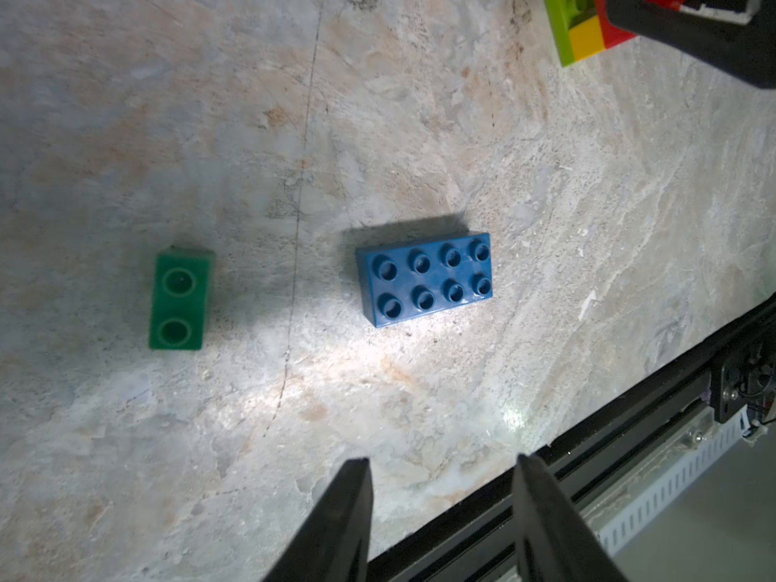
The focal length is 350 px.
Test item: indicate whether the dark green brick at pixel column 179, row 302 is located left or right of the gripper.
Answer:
left
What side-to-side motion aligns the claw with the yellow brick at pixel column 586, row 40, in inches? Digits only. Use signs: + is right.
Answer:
3.0
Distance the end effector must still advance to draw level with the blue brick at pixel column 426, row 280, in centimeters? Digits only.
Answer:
8.0
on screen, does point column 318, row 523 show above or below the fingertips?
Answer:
Below
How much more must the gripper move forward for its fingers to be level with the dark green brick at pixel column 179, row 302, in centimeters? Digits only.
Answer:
4.0
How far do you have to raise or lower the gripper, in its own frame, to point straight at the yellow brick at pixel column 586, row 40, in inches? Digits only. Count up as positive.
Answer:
4.3
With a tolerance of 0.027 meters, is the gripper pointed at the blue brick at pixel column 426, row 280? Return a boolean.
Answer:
True
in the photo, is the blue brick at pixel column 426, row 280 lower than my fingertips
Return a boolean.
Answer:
False
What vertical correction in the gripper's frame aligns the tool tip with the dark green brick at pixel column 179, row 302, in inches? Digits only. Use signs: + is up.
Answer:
1.1
